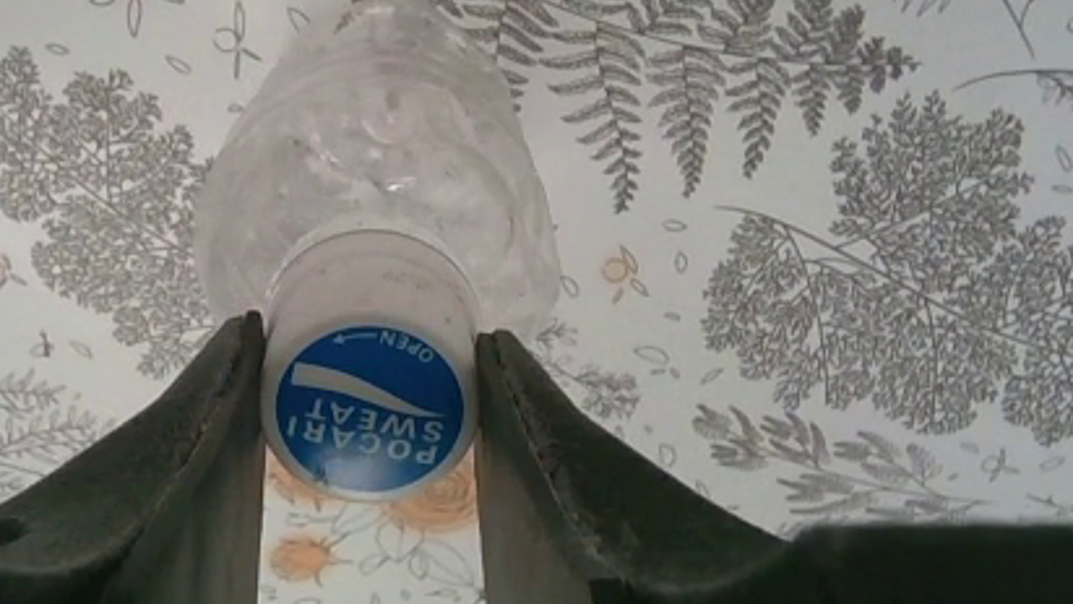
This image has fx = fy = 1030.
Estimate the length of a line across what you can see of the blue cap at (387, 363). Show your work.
Real size ≈ 2.7 cm
Opposite edges: (264, 363), (475, 363)
Apparent size = 475 - 264 = 211 px
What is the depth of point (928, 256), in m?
0.30
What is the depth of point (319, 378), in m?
0.12
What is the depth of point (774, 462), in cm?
33.3
